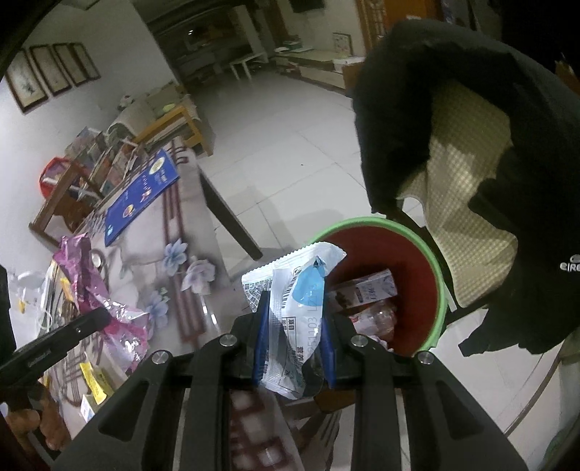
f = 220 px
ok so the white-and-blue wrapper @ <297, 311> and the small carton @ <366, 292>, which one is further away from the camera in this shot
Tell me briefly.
The small carton, it's more distant.
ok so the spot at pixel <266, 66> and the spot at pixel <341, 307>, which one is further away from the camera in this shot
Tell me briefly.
The spot at pixel <266, 66>, it's more distant.
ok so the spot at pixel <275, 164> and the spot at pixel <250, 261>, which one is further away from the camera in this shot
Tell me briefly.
The spot at pixel <275, 164>, it's more distant.
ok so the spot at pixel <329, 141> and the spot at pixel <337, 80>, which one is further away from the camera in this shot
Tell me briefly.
The spot at pixel <337, 80>, it's more distant.
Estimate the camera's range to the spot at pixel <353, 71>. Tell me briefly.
It's 1.68 m away.
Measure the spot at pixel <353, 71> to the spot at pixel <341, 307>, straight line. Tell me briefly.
~2.31 m
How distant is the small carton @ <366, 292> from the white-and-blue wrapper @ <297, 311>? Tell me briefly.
About 0.34 m apart.
